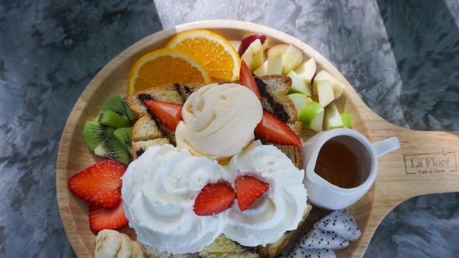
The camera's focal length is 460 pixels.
Is it the french toast or the scoop of vanilla ice cream that's farther from the camera?
The farther one is the french toast.
Checking: how far is the french toast at (x=162, y=135) from the scoop of vanilla ice cream at (x=218, y=120)?
Somewhere around 8 centimetres.
Tell me the width of the white ceramic pitcher in the real world.
It measures about 6 centimetres.
Let's figure out how wide the scoop of vanilla ice cream is.
Maybe 7 centimetres.
Depth to the white ceramic pitcher, please.
Approximately 38 centimetres.
